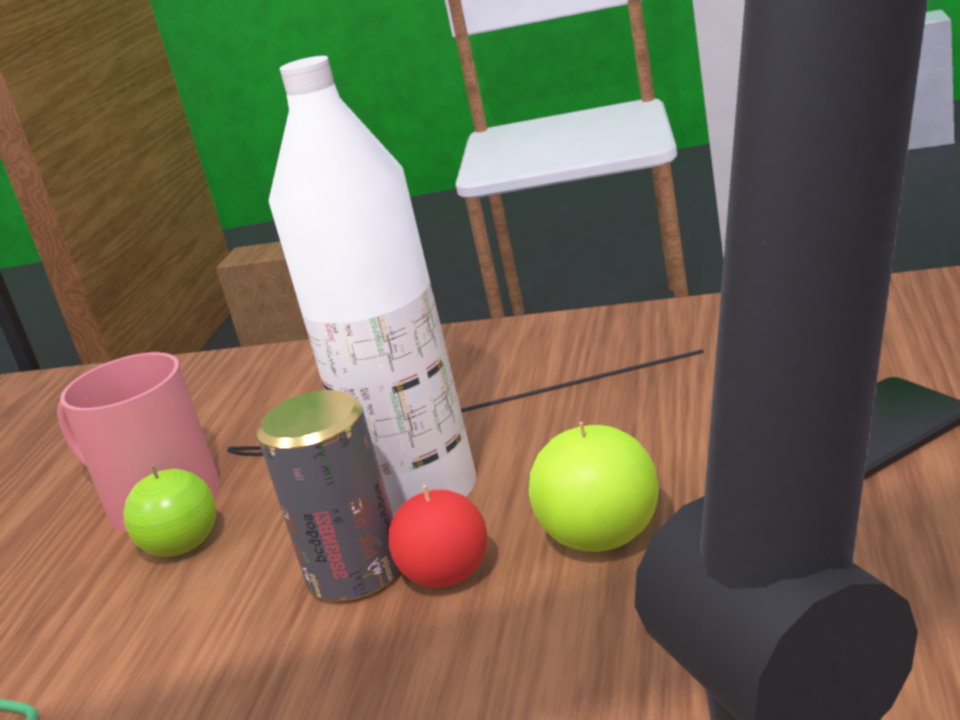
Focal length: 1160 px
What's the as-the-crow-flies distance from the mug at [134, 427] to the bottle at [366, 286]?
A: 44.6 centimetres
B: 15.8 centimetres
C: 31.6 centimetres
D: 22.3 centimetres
D

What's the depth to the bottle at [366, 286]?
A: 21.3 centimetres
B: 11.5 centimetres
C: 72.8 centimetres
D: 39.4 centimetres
C

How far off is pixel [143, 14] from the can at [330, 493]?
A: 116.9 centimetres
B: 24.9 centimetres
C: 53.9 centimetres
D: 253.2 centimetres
D

